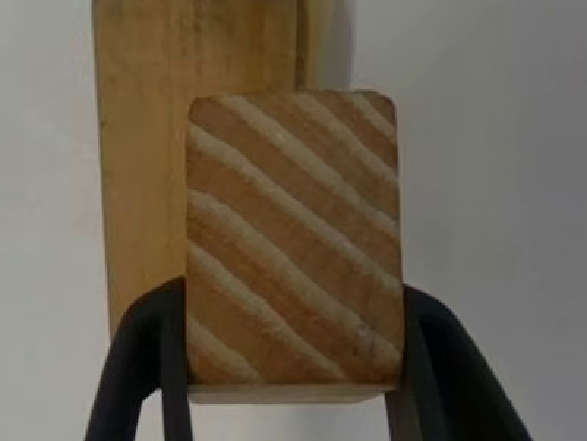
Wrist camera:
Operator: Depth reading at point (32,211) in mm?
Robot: In camera coordinates, point (32,211) has a depth of 200mm.
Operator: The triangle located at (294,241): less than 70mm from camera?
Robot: no
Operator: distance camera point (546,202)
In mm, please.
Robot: From the viewpoint of this photo, point (546,202) is 189mm away.
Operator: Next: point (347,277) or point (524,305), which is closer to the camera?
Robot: Comparing point (347,277) and point (524,305), the smaller distance from the camera belongs to point (347,277).
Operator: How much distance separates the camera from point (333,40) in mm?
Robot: Measured from the camera, point (333,40) is 183mm away.
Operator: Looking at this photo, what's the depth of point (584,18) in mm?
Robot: Point (584,18) is at a depth of 178mm.
